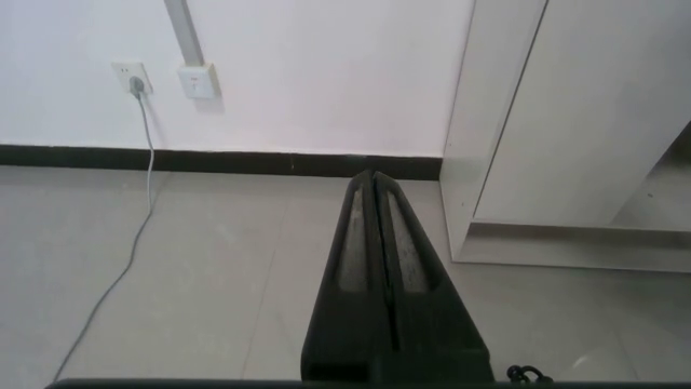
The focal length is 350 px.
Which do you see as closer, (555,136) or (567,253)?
(555,136)

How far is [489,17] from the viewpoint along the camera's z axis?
19.71 inches

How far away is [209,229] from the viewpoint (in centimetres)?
75.3

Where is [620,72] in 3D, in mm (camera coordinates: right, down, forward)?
(324, -145, 404)

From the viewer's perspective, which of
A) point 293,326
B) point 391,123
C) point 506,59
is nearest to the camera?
point 506,59

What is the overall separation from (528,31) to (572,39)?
0.051m

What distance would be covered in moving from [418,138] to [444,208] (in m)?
0.163

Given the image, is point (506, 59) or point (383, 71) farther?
point (383, 71)

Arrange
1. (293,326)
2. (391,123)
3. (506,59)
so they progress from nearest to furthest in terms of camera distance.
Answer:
(506,59), (293,326), (391,123)

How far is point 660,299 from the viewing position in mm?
635

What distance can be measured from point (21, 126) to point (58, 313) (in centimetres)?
48.2

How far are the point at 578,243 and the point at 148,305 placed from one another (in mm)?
831

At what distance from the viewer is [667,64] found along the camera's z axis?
0.395 meters

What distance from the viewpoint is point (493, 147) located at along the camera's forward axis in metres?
0.487

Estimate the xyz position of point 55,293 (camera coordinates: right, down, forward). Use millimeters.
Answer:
(-542, 182, 659)

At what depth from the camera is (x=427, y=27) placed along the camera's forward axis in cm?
62.1

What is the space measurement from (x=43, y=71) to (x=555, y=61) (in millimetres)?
924

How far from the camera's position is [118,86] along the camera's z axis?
2.406ft

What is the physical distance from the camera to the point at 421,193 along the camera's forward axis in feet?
2.679

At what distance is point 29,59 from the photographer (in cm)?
70.7

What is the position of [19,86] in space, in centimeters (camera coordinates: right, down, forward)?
(-68.8, -23.5, 74.7)

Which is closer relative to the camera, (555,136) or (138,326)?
(555,136)

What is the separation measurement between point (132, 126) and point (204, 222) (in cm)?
28.0
